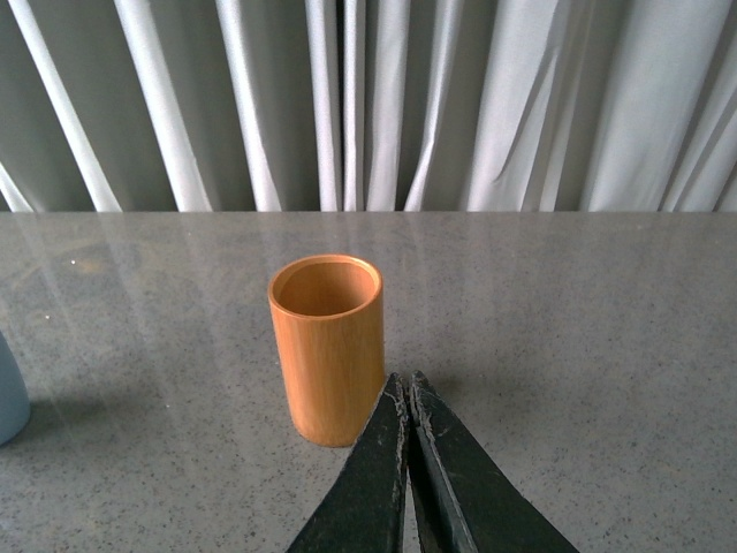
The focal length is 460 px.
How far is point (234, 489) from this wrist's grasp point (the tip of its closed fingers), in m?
0.286

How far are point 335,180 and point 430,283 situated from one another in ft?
0.796

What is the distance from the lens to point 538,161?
648 millimetres

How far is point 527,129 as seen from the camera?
0.614 meters

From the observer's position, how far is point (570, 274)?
55.9cm

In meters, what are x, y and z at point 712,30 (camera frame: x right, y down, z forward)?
(0.398, -0.291, 0.527)

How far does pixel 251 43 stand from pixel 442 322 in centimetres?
42.6

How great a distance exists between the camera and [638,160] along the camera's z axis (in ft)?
2.096

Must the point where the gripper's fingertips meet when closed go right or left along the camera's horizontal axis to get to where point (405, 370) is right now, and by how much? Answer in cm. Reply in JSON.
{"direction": "right", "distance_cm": 2.7}

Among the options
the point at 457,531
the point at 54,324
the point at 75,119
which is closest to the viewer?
the point at 457,531

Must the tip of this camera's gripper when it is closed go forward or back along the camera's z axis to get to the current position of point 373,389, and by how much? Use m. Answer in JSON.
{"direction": "forward", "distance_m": 0.248}

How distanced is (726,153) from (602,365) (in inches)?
16.35

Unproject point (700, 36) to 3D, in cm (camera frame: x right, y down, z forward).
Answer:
(38.9, -28.7, 53.2)

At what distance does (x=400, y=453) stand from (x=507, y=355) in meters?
0.395

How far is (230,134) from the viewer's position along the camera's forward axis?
685 mm

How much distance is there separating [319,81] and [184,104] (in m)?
0.192

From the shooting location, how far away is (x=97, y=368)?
44.2 centimetres

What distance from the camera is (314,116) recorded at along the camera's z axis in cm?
65.3

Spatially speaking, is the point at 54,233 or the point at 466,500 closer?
the point at 466,500

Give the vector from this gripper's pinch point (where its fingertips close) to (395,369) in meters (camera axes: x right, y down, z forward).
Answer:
(0.018, 0.060, 0.331)

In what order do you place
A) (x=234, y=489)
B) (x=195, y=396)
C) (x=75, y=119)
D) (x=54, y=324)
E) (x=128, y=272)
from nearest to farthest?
(x=234, y=489)
(x=195, y=396)
(x=54, y=324)
(x=128, y=272)
(x=75, y=119)

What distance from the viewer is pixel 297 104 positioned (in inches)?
25.75

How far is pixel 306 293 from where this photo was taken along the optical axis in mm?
357

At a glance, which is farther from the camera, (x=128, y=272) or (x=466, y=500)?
(x=128, y=272)

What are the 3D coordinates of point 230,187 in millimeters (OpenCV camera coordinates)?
(-221, -151, 734)

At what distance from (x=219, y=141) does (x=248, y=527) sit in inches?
21.90

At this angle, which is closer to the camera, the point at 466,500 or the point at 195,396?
the point at 466,500
